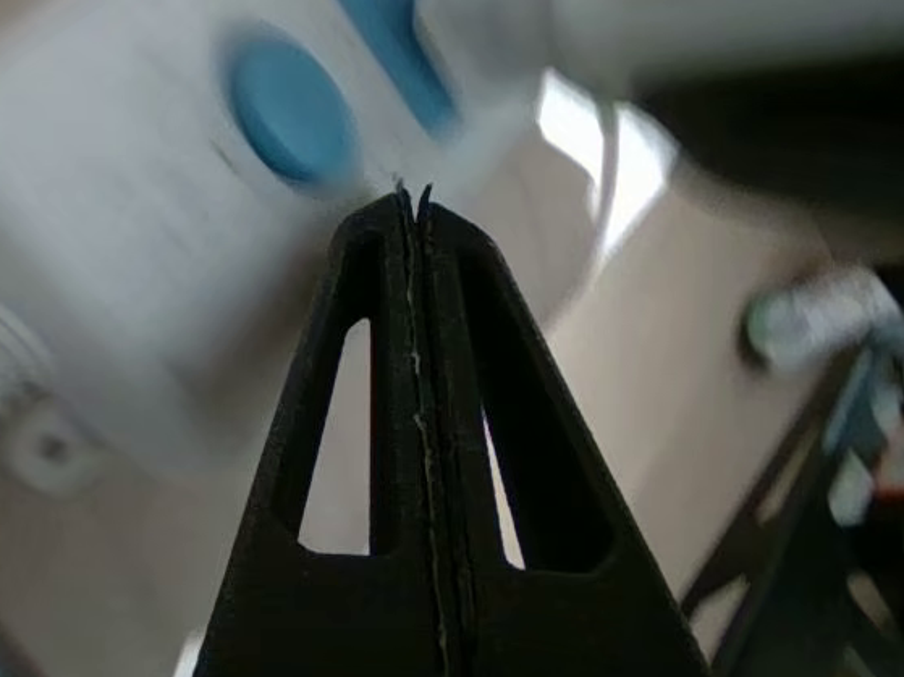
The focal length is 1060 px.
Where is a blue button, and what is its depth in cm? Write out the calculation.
Pixel: (287, 102)
Edge pixels: (250, 41), (331, 183)
Apparent size = √((331 − 250)² + (183 − 41)²) = 163 px
Real size ≈ 2.0 cm
Depth = focal length × real size / apparent size = 1060 × 2.0 / 163 = 13.0 cm
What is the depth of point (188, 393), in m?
0.122
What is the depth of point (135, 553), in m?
0.141
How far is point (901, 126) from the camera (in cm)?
9.3
